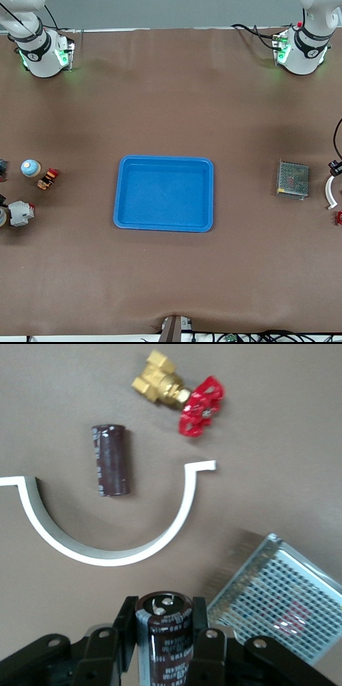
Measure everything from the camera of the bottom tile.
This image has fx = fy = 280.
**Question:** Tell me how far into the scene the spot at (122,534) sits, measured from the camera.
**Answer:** 28.2 cm.

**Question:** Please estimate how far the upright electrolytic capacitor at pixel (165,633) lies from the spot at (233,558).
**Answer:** 16.4 cm.

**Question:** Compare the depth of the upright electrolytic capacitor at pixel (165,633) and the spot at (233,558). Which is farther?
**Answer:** The spot at (233,558).

